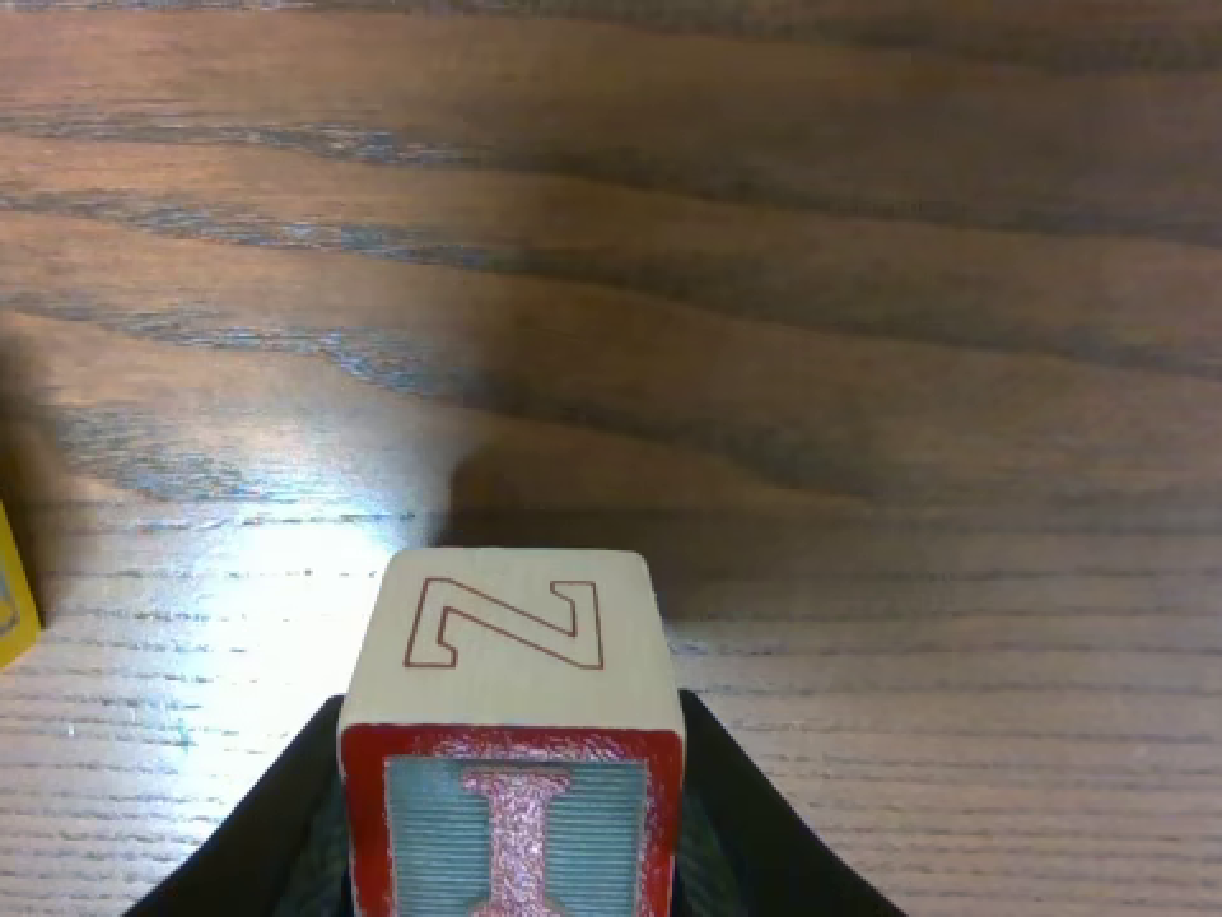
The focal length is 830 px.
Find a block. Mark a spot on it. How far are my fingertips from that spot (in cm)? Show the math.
Where the fingertips would meet: pixel (494, 758), depth: about 9.5 cm
Block: pixel (512, 724), depth: about 6.8 cm
Ahead = object depth - fingertip depth = 6.8 - 9.5 = -2.7 cm
Right of the fingertips: about 0.2 cm
Down from the fingertips: about -1.3 cm
Straight-line distance = sqrt(ahead^2 + right^2 + down^2) = sqrt((-2.7)^2 + 0.2^2 + (-1.3)^2) = 3.0 cm
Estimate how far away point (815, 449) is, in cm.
10.4
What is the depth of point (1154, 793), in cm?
11.1
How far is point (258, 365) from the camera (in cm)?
10.8
